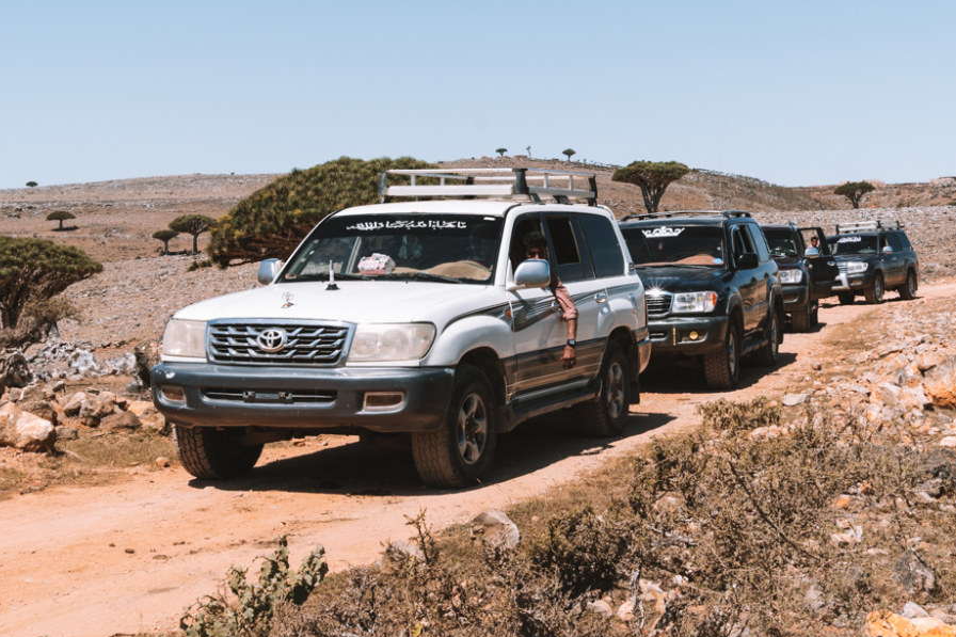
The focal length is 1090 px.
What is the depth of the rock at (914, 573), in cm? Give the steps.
Opposite edges: (899, 558), (932, 593)
True size ~ 24.2 cm
Size in the image = sqrt((932 - 899)**2 + (593 - 558)**2) = 48 px
Distance = focal length * true size / size in the image = 1090 * 24.2 / 48 = 549.5 cm
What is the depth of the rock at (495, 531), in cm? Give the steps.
Opposite edges: (470, 530), (519, 530)
True size ~ 27.0 cm
Size in the image = 519 - 470 = 49 px
Distance = focal length * true size / size in the image = 1090 * 27.0 / 49 = 600.6 cm
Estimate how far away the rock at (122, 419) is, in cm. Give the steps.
Opposite edges: (98, 426), (140, 423)
True size ~ 38.1 cm
Size in the image = sqrt((140 - 98)**2 + (426 - 423)**2) = 42 px
Distance = focal length * true size / size in the image = 1090 * 38.1 / 42 = 988.8 cm
